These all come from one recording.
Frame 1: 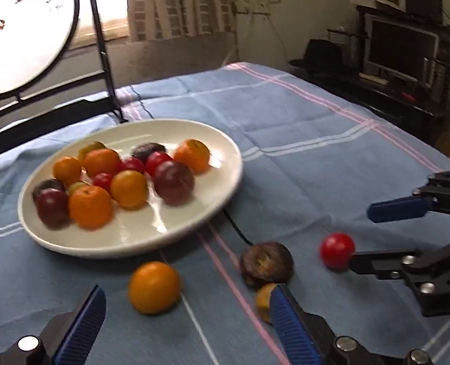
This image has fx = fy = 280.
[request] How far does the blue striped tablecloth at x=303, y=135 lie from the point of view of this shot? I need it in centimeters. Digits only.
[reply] 41.4
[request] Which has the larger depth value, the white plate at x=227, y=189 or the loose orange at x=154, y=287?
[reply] white plate
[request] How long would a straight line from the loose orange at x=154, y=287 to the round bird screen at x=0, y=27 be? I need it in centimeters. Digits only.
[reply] 48.1
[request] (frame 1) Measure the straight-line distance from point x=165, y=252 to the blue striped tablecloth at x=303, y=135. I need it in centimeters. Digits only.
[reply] 28.8
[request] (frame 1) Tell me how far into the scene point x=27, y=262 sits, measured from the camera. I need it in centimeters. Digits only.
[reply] 21.1
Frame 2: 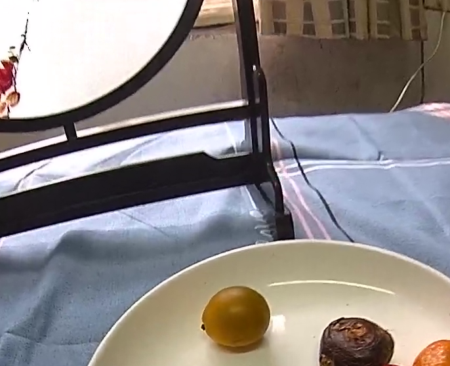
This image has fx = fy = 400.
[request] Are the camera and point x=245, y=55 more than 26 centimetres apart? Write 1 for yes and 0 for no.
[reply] 1
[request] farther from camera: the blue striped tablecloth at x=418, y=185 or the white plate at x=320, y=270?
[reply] blue striped tablecloth
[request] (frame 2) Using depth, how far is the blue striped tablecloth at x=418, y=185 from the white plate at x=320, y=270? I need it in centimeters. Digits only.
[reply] 22.3
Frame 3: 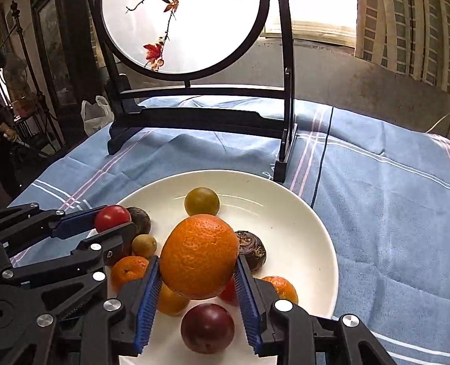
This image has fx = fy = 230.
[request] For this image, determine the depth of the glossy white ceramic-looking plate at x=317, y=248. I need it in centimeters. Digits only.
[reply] 20.0
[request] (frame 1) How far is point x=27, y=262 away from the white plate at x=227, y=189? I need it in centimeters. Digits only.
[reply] 21.0
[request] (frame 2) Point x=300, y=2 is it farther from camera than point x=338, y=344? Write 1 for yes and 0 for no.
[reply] 1
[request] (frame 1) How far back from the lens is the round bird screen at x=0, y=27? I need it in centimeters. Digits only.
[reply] 29.1
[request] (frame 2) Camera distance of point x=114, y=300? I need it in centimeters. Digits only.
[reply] 30.0
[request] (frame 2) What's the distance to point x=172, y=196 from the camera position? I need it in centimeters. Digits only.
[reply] 38.3
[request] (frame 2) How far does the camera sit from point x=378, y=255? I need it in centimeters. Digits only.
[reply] 26.9
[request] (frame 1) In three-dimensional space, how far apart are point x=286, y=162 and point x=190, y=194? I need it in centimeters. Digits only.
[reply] 13.6
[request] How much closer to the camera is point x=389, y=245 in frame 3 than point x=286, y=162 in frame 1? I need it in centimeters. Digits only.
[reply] 13.0
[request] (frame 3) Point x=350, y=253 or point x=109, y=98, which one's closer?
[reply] point x=350, y=253
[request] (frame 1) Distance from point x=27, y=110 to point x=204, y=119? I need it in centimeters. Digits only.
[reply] 92.7
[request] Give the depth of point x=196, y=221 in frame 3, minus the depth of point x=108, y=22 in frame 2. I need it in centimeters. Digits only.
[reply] -19.9
